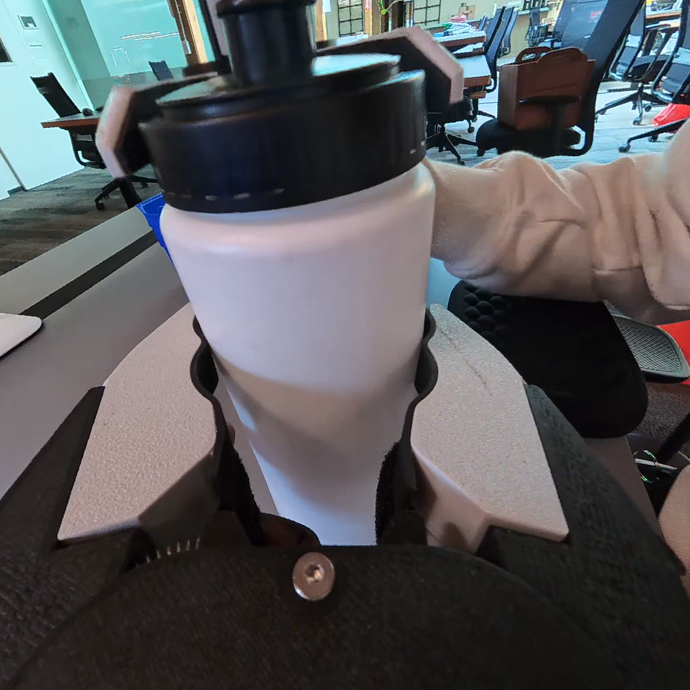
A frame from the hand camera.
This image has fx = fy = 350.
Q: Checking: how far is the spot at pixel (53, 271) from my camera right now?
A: 496 millimeters
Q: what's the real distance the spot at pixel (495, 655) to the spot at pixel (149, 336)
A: 102 millimeters
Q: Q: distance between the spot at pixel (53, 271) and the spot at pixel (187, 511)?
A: 614 millimeters
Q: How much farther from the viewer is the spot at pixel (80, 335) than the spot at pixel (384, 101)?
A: 302 millimeters
